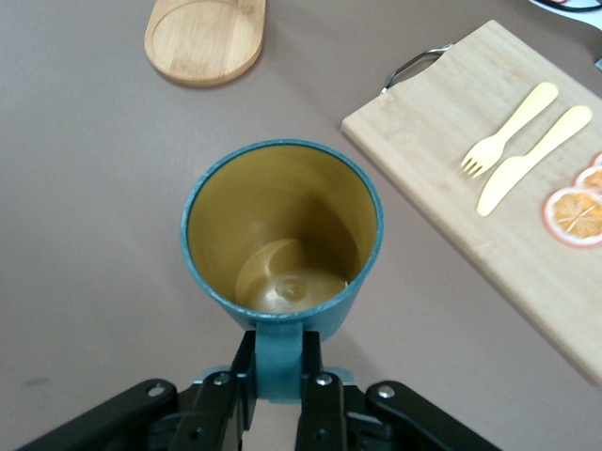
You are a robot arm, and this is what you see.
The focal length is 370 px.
<question>Pick the nearer of the spot at (314, 192) and the spot at (447, 406).</question>
<answer>Going with the spot at (314, 192).</answer>
<question>From this vantage point, how far off is the spot at (562, 282)? Use cm.</question>
<answer>I'd estimate 31.8 cm.</answer>
<question>Depth estimate for the spot at (398, 372), please. Use cm.</question>
<answer>The spot at (398, 372) sits about 30.4 cm away.</answer>
